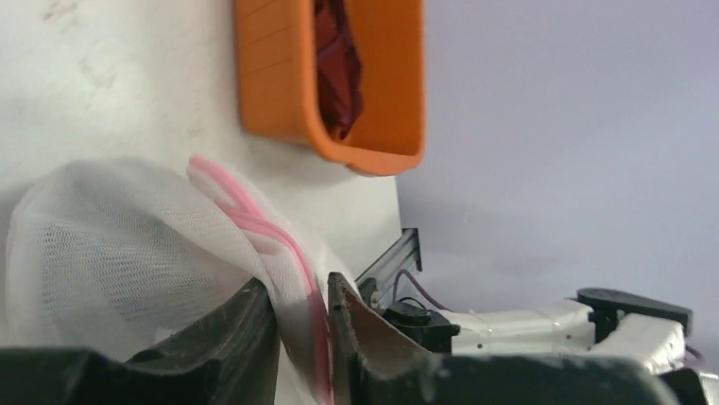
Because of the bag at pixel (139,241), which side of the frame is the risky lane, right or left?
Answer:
left
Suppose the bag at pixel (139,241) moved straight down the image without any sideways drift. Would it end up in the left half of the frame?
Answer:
yes
